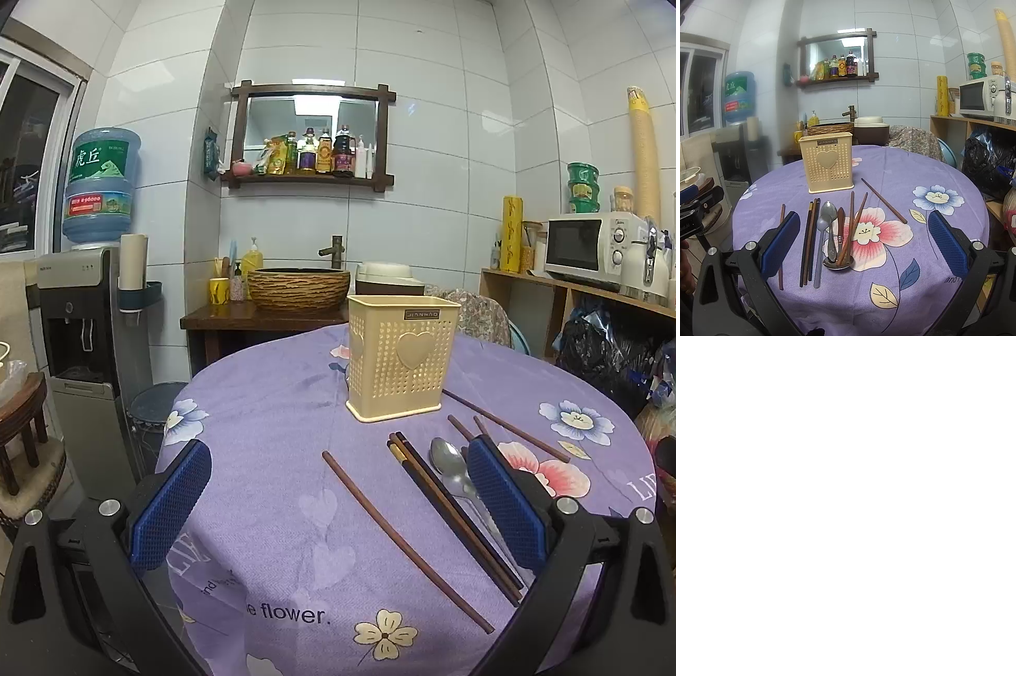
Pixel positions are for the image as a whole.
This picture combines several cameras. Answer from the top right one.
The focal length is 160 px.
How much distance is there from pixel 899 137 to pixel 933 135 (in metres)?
0.24

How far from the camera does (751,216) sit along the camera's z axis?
0.34m

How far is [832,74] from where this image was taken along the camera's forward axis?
4.033ft

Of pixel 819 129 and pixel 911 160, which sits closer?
pixel 911 160

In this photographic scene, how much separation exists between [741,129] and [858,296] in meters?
1.12

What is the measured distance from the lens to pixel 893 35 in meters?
1.09

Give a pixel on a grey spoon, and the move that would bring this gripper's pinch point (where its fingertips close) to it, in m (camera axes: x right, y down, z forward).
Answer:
(820, 245), offset (-0.064, 0.102, 0.127)

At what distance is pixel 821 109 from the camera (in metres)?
1.43

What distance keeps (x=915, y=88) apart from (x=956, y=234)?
4.993 ft

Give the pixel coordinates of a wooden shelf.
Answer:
[1006, 126]

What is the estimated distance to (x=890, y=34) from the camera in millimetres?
1093

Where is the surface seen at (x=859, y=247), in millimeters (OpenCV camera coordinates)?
(18, 135, 247)

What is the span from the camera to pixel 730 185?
1020 millimetres

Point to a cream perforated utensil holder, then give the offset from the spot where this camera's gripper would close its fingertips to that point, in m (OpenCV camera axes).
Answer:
[827,163], offset (-0.069, -0.048, 0.293)

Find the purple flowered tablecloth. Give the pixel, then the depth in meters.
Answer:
[902, 168], 0.567 meters

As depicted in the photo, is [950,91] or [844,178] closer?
[844,178]

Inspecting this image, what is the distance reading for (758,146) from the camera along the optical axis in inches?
39.41

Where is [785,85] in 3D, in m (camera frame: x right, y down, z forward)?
(-0.549, -0.695, 1.146)

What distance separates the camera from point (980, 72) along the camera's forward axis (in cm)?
64.0

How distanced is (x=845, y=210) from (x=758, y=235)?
0.682ft

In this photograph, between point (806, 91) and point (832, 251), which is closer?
point (832, 251)

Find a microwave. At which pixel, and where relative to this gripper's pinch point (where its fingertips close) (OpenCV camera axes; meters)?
(980, 95), offset (0.768, -0.476, 0.506)
